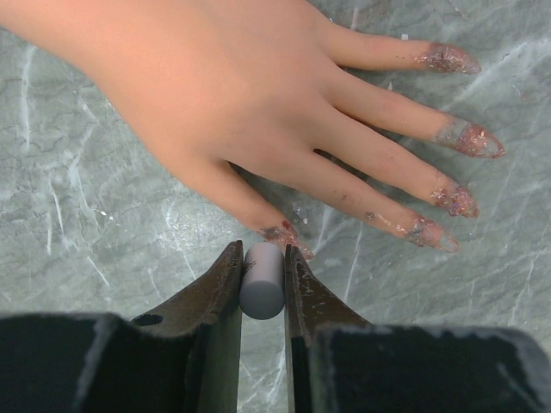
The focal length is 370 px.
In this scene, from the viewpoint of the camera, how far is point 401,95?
15.5 cm

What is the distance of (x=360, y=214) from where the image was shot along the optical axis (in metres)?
0.164

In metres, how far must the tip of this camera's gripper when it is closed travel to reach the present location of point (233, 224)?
0.047

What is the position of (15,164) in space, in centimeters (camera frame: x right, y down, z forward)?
(-12.3, -2.0, 17.7)

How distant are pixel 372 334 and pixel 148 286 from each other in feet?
0.625

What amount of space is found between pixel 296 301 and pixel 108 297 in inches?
6.14

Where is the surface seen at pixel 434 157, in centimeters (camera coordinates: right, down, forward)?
(7.8, -2.4, 18.0)

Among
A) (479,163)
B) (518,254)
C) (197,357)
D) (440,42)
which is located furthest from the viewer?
(518,254)

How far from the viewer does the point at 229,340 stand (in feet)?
0.317

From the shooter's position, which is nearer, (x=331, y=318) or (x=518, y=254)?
(x=331, y=318)

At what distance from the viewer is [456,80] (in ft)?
0.546

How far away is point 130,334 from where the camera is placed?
0.041 metres

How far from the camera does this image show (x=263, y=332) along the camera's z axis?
0.218 meters

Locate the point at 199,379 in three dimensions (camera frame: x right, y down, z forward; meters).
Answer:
(-0.013, 0.029, 0.062)

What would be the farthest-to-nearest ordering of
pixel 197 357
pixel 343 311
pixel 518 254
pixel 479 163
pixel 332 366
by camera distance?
pixel 518 254
pixel 479 163
pixel 343 311
pixel 197 357
pixel 332 366

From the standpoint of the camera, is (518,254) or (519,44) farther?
(518,254)

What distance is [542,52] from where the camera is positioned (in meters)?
0.163

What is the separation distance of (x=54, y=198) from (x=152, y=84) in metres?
0.093

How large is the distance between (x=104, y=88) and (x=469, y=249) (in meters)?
0.192

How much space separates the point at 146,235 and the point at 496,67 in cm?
18.5

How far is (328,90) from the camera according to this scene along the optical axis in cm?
14.3

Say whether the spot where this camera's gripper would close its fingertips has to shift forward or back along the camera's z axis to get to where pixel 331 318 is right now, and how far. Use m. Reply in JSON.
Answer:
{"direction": "back", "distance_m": 0.072}

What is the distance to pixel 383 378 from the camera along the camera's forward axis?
0.104ft

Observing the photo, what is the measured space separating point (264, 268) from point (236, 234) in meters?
0.072

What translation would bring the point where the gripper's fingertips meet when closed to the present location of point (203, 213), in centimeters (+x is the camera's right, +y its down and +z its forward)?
(-3.3, -1.5, 3.9)

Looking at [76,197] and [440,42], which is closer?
[440,42]

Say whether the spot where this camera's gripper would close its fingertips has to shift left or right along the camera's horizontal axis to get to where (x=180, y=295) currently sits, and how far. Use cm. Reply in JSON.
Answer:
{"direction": "left", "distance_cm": 2.1}
